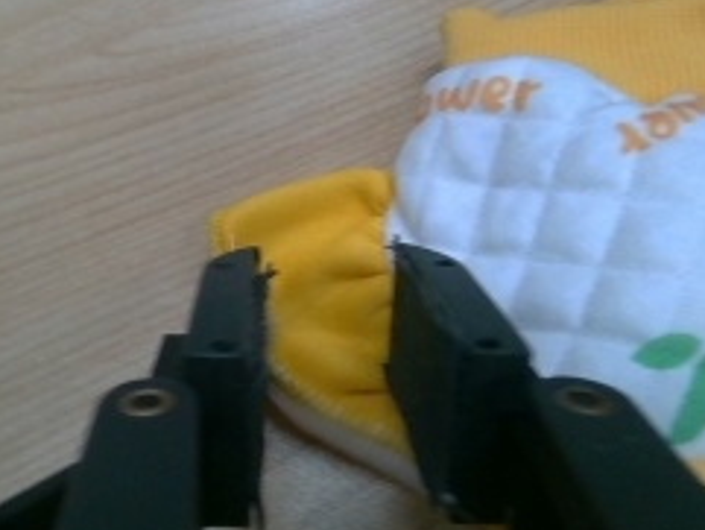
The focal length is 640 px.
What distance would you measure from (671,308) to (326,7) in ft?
0.347

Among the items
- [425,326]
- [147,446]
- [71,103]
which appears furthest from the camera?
[71,103]

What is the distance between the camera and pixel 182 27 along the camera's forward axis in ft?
0.488

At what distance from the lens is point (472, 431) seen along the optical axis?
0.248 feet

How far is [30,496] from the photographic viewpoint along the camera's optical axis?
2.43 inches

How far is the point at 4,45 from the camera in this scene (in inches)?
5.61

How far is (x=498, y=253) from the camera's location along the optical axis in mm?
93

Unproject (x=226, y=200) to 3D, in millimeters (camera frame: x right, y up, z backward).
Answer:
(-26, 13, -128)

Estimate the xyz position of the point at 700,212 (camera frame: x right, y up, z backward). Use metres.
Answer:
(0.051, 0.008, -0.101)

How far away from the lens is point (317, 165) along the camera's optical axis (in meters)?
0.134

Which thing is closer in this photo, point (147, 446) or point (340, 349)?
point (147, 446)

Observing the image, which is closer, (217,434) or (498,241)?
(217,434)

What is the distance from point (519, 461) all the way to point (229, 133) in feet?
0.301

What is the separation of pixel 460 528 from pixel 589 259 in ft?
0.156

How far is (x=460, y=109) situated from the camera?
0.099 metres

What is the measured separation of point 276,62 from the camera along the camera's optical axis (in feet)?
0.479

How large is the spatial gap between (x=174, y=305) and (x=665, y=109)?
0.085 m

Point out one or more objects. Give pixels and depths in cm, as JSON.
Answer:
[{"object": "thin yellow sleeve cuff", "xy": [326, 300], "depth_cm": 9.7}]
